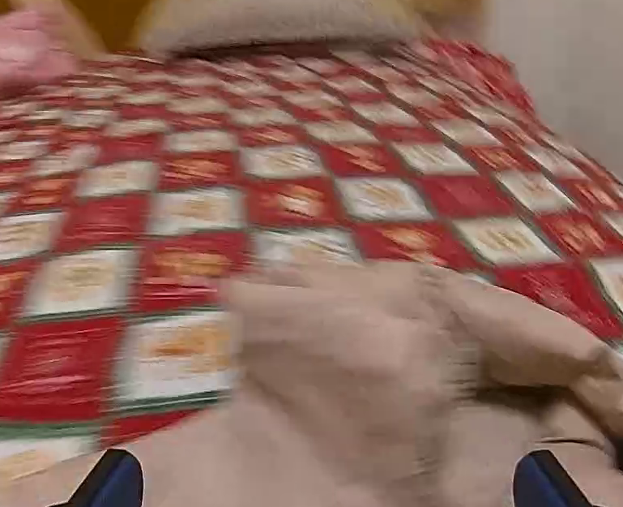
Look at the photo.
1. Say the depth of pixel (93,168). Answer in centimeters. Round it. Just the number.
56
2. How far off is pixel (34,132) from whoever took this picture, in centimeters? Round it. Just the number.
70
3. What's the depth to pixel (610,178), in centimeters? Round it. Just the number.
65
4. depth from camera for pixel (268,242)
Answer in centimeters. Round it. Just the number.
42
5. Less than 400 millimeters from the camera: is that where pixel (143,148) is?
No
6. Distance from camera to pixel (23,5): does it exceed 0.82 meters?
Yes
